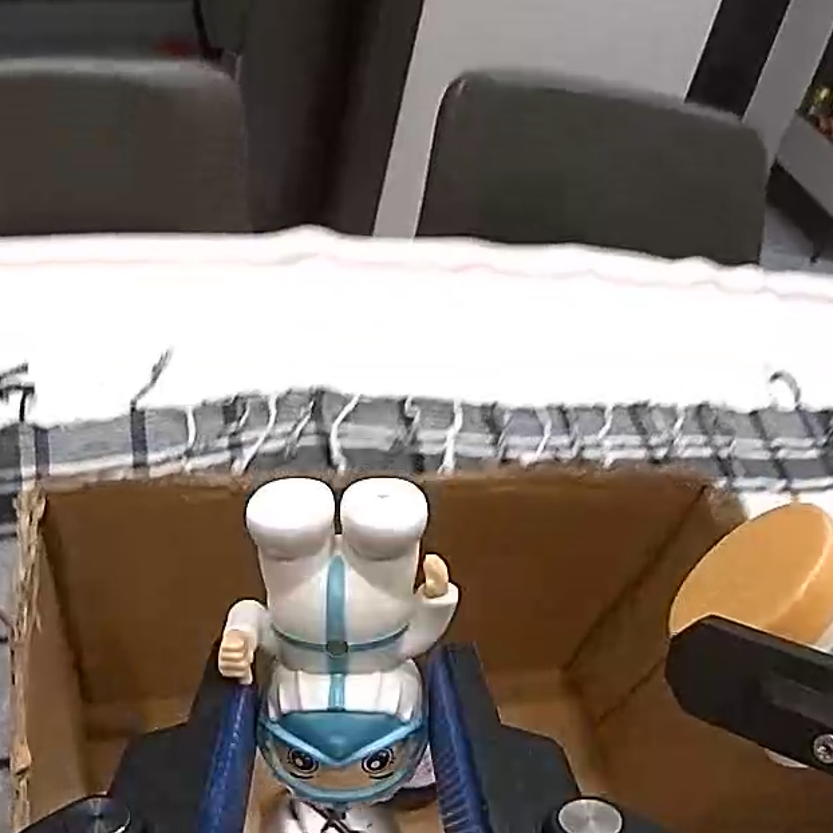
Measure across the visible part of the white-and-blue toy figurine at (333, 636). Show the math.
Actual size ≈ 2.8 cm
Endpoints: (227, 616), (421, 653)
Size in pixels = √((421 - 227)² + (653 - 616)²) = 197 px
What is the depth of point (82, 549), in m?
0.245
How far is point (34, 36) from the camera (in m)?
2.498
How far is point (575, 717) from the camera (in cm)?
35.7
